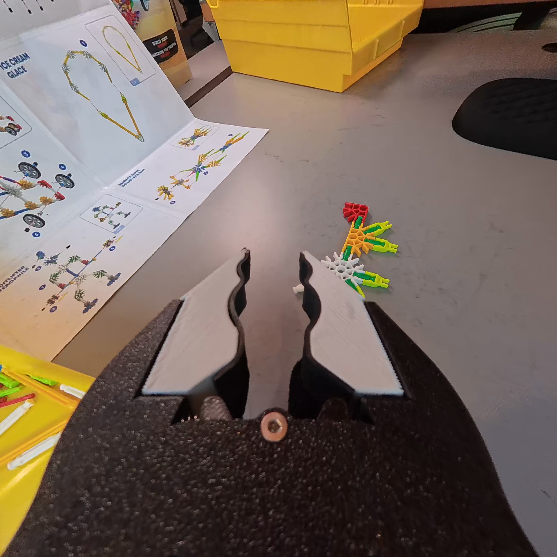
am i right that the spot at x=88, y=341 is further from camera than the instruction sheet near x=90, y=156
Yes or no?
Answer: No
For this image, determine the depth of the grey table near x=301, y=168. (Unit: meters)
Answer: I'd say 0.286 meters.
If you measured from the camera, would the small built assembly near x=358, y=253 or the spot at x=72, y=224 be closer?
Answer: The small built assembly near x=358, y=253, it seems.
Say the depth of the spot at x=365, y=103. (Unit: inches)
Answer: The depth is 13.5 inches.
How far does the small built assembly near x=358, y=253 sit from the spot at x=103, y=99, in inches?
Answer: Approximately 14.6 inches.
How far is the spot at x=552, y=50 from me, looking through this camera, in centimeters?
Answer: Maybe 34.5 centimeters.
